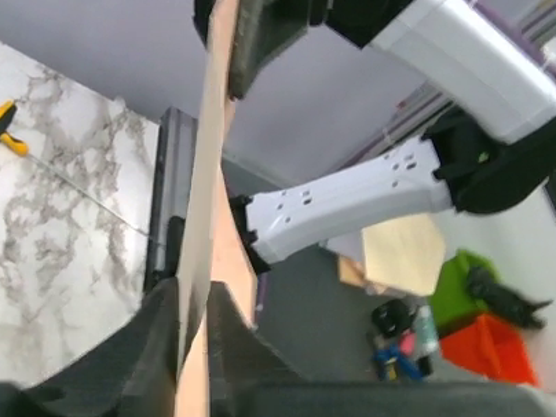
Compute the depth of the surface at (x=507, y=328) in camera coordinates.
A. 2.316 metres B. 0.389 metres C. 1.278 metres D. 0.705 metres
A
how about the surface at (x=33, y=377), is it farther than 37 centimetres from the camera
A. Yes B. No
A
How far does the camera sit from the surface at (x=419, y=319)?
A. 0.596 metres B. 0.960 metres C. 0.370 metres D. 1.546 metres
B
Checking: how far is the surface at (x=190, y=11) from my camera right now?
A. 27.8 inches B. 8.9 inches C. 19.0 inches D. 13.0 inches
A
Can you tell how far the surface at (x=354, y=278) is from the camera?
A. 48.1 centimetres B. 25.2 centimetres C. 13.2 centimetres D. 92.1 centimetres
D
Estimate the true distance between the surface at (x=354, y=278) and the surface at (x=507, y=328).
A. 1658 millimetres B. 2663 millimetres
A
